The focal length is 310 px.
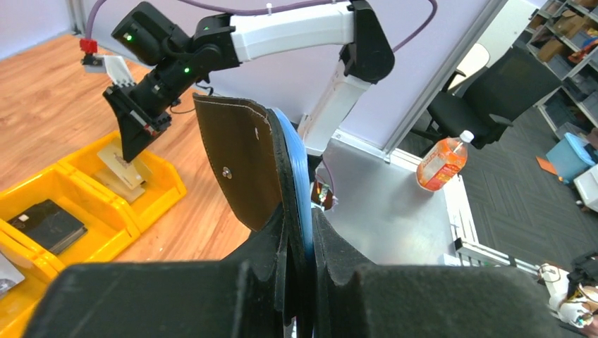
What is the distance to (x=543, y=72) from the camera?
6.851 feet

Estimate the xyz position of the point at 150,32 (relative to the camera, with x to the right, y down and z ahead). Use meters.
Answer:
(-0.216, -0.196, 0.424)

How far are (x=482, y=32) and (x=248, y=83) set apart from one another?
0.64 m

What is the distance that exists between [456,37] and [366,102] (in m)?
0.28

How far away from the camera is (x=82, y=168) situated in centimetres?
55.8

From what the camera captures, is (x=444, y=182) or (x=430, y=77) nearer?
(x=430, y=77)

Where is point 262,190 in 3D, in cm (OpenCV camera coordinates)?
(-2.2, 1.0, 16.0)

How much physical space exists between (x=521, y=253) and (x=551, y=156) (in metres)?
1.95

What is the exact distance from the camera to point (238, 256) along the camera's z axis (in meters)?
0.08

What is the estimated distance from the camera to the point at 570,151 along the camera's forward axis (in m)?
3.34

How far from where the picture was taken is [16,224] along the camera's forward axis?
0.47 m

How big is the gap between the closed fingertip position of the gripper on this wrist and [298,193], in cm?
4.8

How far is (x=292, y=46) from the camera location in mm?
460

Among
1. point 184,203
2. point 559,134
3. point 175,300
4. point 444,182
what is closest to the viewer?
point 175,300

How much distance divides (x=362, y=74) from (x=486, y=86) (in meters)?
2.42

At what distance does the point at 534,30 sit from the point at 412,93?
248.48 inches

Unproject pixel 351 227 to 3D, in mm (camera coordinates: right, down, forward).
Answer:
(114, 136, 742)

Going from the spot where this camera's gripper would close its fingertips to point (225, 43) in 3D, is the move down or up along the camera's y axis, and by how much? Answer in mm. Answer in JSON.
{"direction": "up", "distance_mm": 205}

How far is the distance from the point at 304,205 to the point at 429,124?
2.96m

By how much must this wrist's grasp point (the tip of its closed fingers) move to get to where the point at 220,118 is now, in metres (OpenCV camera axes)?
(-0.046, -0.048, 0.019)

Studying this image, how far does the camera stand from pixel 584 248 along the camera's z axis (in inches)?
102.04

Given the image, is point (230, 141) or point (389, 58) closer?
point (230, 141)

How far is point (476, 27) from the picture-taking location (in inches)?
27.54

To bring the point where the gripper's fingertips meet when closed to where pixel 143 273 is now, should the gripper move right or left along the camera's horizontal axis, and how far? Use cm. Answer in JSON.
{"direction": "left", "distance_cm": 1.7}

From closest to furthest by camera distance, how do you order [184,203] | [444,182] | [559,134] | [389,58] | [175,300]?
[175,300], [389,58], [184,203], [444,182], [559,134]

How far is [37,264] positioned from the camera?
1.335 feet

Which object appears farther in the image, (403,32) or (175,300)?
(403,32)
